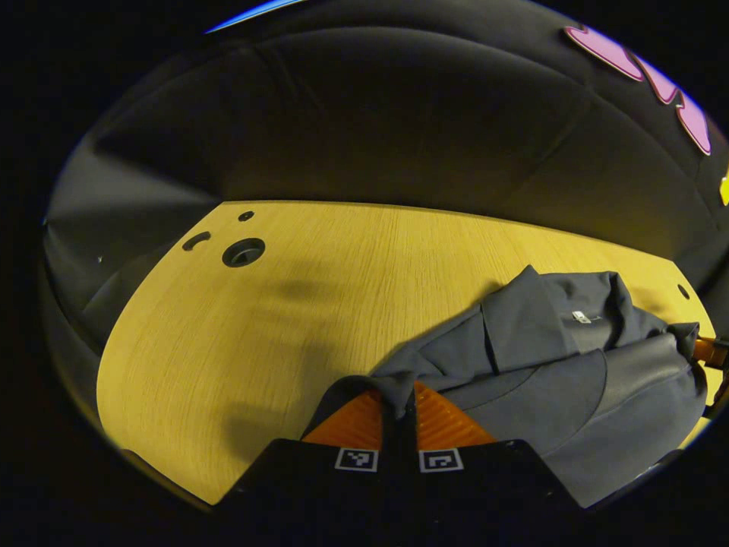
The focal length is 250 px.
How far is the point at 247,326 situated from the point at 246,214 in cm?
21.8

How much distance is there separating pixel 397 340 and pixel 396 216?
0.19 meters

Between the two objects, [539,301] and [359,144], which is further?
[359,144]

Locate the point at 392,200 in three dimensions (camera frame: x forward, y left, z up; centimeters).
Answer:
(30.1, -3.5, 10.8)

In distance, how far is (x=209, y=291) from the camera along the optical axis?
0.22m

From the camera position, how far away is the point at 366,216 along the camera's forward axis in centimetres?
30.7

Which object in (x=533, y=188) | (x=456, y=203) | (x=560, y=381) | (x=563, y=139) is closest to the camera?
(x=560, y=381)

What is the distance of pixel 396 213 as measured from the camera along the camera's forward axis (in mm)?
311

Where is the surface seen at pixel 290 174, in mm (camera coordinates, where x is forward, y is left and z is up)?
(271, 96, 139)

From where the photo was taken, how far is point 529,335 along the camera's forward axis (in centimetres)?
15.5

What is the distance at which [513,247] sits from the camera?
26.2cm

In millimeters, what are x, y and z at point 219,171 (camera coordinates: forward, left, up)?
(266, 207, 158)

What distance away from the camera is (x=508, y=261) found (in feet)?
0.79

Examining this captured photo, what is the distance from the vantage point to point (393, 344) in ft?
0.57

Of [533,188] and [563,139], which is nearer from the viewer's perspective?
[563,139]

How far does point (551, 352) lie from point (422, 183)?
243mm

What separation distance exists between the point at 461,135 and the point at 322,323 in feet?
0.78

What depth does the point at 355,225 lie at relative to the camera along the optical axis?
29.2 centimetres

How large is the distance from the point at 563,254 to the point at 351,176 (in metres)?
0.31

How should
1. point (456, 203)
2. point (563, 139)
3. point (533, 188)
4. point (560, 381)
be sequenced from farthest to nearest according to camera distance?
point (456, 203), point (533, 188), point (563, 139), point (560, 381)

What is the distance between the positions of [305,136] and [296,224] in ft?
0.41

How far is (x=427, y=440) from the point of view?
0.07m

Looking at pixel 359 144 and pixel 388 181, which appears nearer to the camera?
pixel 359 144
